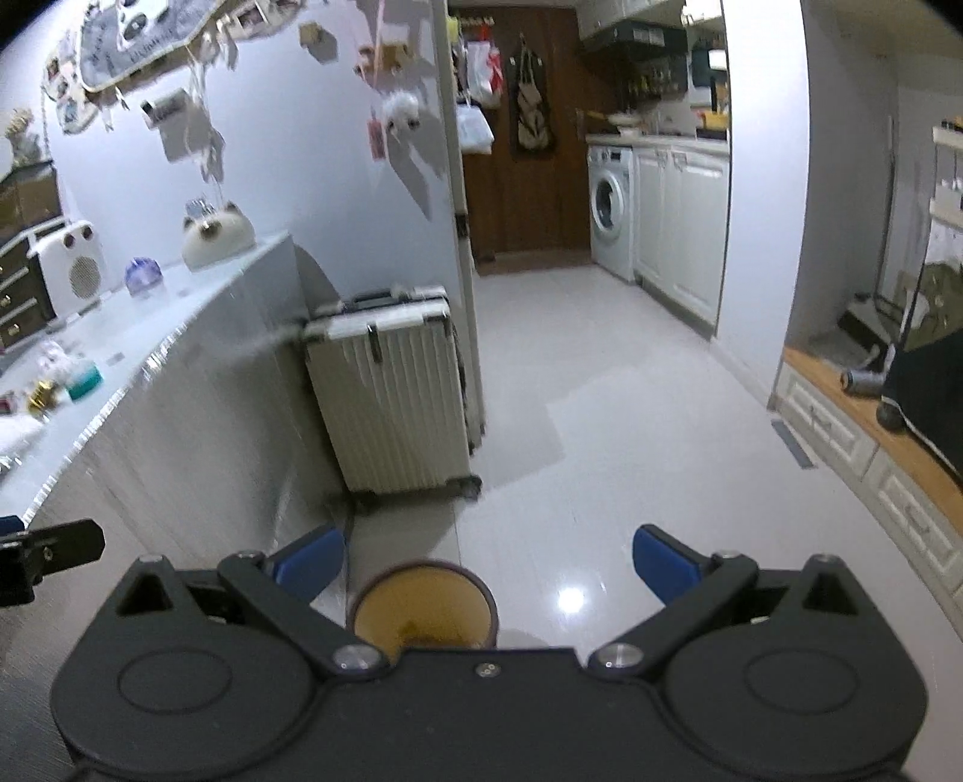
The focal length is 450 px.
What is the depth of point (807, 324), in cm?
122.5
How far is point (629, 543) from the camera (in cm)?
103.4
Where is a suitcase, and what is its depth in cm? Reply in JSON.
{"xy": [392, 403], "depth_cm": 100.9}
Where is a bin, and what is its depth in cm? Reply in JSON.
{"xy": [421, 608], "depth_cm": 78.3}
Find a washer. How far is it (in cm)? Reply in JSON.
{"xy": [611, 210], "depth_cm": 242.0}
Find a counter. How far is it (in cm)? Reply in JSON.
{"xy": [150, 336], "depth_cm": 44.3}
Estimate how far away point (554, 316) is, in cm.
216.7
